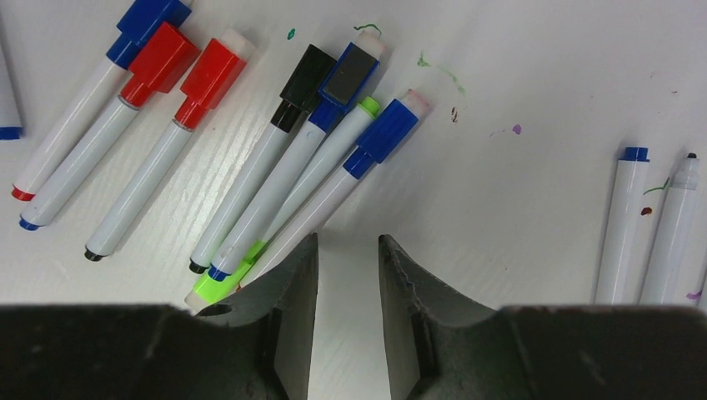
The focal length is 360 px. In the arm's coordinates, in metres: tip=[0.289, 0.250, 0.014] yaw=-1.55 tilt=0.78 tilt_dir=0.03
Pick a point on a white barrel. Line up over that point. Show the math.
White barrel: pixel (104, 241)
Spot straight below the gripper: (348, 238)
Error right in the image ≈ -0.103 m
Error up in the image ≈ -0.001 m
Image right, in the arm's axes = (cos(yaw), sin(yaw)) = (cos(-1.55), sin(-1.55)) = (0.021, -1.000)
Image up, in the arm's axes = (-sin(yaw), cos(yaw)) = (1.000, 0.021)
Move = error right × image right + error up × image up = -0.103 × (0.021, -1.000) + (-0.001) × (1.000, 0.021) = (-0.003, 0.103) m
Goal = tip + move = (0.289, 0.250) + (-0.003, 0.103) = (0.286, 0.353) m
Distance to move = √((-0.003)² + 0.103²) = 0.103 m
Lined up already (within 0.02 m)? 0.103 ≥ 0.02, so no
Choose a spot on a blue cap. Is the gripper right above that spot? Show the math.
Blue cap: pixel (151, 16)
Spot straight below the gripper: (348, 238)
Error right in the image ≈ -0.073 m
Error up in the image ≈ 0.088 m
Image right, in the arm's axes = (cos(yaw), sin(yaw)) = (cos(-1.55), sin(-1.55)) = (0.021, -1.000)
Image up, in the arm's axes = (-sin(yaw), cos(yaw)) = (1.000, 0.021)
Move = error right × image right + error up × image up = -0.073 × (0.021, -1.000) + 0.088 × (1.000, 0.021) = (0.086, 0.075) m
Goal = tip + move = (0.289, 0.250) + (0.086, 0.075) = (0.375, 0.325) m
Distance to move = √(0.086² + 0.075²) = 0.114 m
Lined up (within 0.02 m)? 0.114 ≥ 0.02, so no
